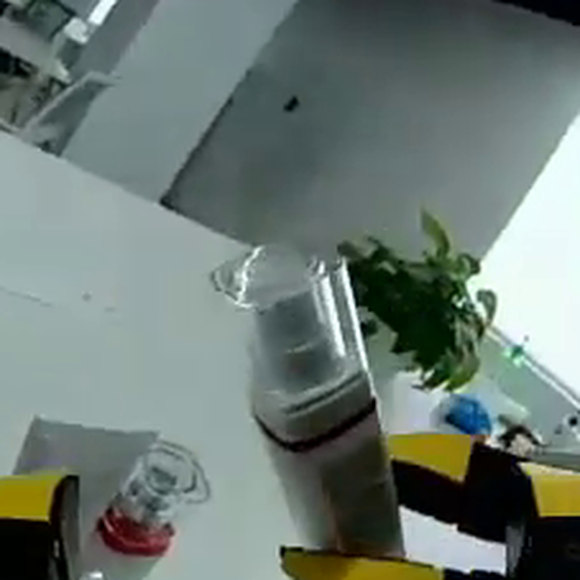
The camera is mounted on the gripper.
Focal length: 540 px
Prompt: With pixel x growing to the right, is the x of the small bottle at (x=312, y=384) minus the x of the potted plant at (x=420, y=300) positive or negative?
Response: negative

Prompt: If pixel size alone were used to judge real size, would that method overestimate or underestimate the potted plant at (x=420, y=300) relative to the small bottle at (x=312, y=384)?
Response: underestimate

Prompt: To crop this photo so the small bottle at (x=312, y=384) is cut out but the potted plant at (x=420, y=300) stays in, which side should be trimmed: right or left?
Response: left

